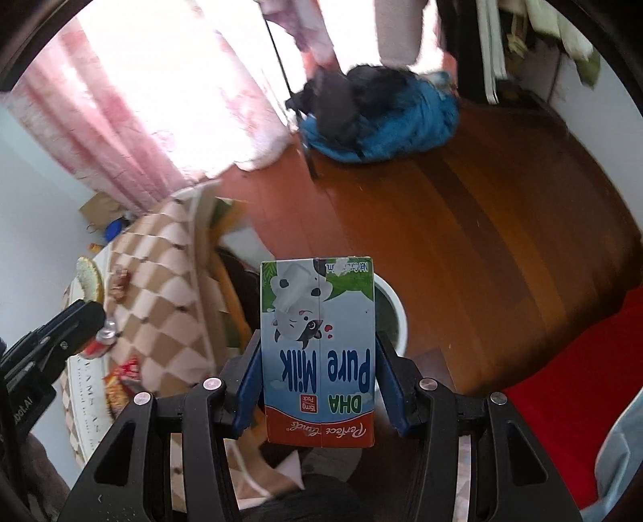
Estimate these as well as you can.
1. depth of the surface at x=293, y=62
Approx. 69.1 centimetres.
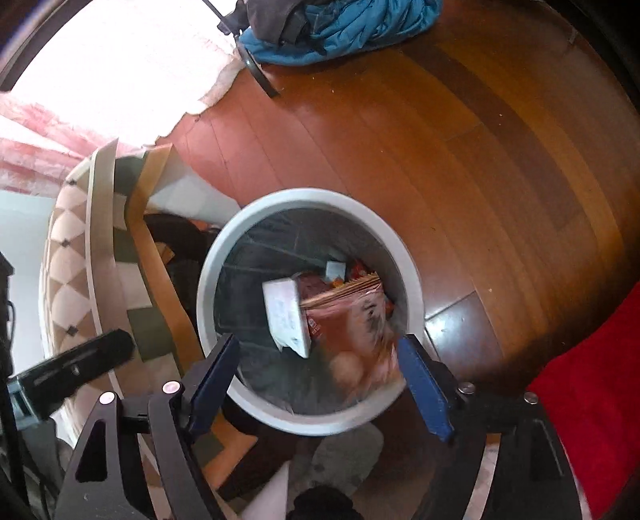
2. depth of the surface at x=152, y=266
Approx. 32.0 centimetres.
